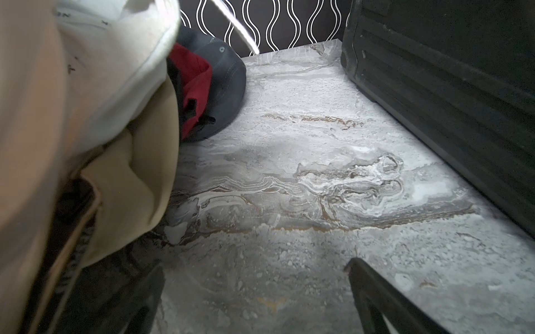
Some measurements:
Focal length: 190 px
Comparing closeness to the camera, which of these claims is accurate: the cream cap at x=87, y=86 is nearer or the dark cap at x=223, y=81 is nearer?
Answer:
the cream cap is nearer
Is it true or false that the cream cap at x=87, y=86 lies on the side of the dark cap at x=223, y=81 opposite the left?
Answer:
false
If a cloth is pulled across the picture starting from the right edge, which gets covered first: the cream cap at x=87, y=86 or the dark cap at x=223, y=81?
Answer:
the dark cap
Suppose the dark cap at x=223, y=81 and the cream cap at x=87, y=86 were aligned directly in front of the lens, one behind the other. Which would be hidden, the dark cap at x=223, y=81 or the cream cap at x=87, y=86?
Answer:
the dark cap
